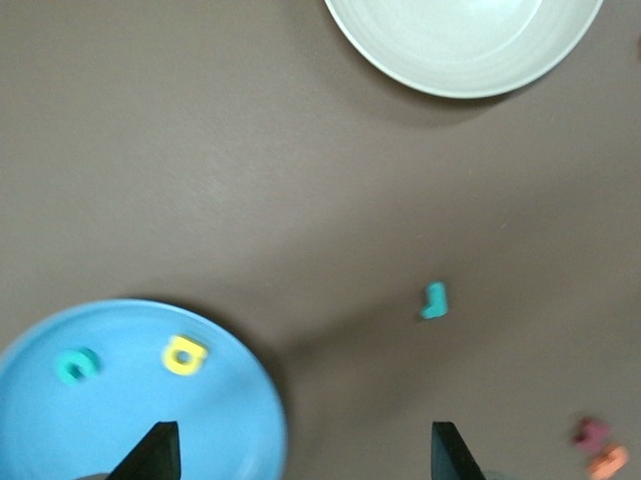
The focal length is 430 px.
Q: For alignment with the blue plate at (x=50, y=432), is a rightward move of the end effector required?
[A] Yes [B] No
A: B
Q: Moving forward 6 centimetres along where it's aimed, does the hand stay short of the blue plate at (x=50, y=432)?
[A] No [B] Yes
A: B
